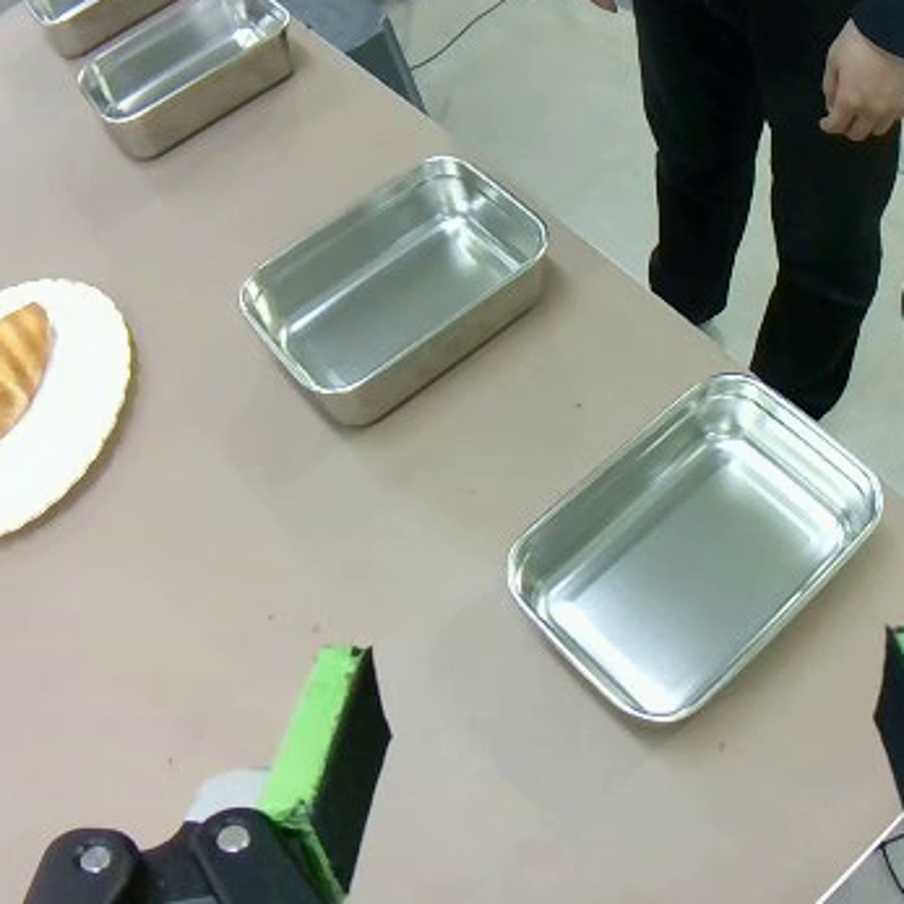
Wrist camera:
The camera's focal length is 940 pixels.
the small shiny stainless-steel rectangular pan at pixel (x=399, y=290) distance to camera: 64 cm
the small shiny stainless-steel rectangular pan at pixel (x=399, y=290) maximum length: 19 cm
